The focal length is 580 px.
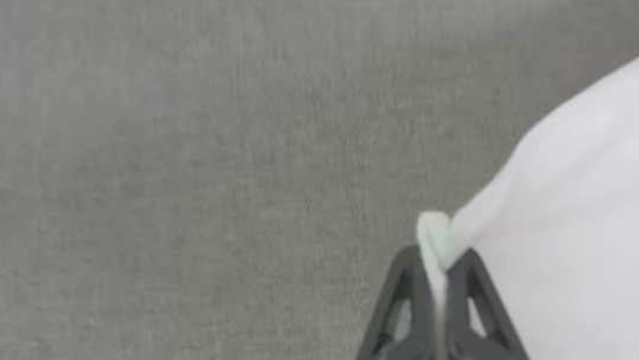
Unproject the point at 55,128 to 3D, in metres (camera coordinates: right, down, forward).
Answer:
(-0.091, -0.018, 0.223)

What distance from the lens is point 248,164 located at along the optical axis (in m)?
0.210

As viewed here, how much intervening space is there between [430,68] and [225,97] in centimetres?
7.3

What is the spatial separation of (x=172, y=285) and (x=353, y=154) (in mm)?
75

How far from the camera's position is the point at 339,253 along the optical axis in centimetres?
19.8

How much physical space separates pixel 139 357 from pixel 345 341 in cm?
6.9

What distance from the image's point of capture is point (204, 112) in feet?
0.708

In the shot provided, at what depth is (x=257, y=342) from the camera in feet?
0.657

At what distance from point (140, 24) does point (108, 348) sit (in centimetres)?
11.5

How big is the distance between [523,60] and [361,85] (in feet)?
0.188

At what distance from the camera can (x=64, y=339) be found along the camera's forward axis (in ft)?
0.699

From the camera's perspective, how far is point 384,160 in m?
0.198

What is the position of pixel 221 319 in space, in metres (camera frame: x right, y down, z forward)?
(-0.032, 0.047, 0.204)

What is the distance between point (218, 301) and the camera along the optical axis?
0.673 feet

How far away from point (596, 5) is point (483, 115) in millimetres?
58

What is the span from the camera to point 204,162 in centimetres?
21.3

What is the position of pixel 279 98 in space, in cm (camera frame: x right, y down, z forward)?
(-1.4, -2.9, 21.0)

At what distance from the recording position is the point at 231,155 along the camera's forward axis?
0.211 m
